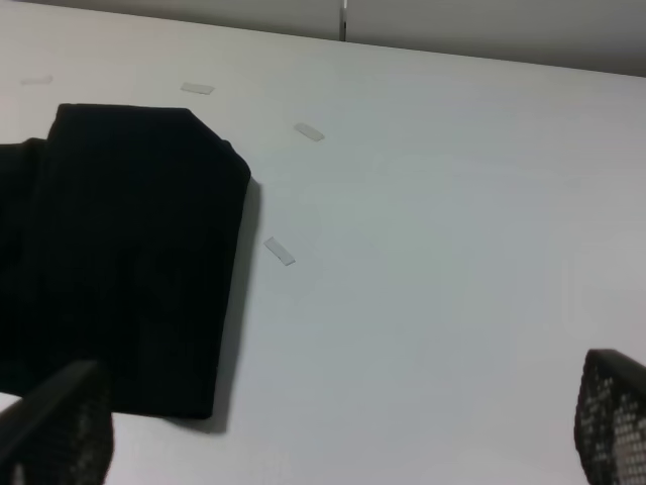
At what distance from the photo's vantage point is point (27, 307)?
15.83 inches

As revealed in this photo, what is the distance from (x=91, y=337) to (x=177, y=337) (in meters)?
0.053

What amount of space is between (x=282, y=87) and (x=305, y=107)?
0.041 m

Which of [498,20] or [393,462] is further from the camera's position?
[498,20]

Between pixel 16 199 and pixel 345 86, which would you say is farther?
pixel 345 86

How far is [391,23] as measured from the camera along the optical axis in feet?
2.184

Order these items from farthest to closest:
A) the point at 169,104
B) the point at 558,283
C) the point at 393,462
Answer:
the point at 169,104, the point at 558,283, the point at 393,462

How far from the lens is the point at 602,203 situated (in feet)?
1.635

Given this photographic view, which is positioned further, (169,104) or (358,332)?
(169,104)

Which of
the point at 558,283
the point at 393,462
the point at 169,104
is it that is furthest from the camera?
the point at 169,104

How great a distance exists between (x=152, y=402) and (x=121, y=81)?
37.1cm

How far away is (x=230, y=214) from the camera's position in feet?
1.501

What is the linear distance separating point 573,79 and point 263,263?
38.1 cm

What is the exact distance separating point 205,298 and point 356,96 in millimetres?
283

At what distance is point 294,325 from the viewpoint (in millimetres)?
415

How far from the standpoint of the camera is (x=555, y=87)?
0.609 m

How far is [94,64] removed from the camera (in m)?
0.637

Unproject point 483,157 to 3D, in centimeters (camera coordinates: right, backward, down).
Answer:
(13.8, -53.6, -7.5)

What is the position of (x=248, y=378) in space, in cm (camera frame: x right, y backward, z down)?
(-4.8, -38.6, 8.5)

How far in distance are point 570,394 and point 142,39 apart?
550mm

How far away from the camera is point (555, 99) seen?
0.595 metres

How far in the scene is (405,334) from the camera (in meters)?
0.411

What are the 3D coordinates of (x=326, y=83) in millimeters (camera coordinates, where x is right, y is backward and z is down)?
(1, -615, -160)
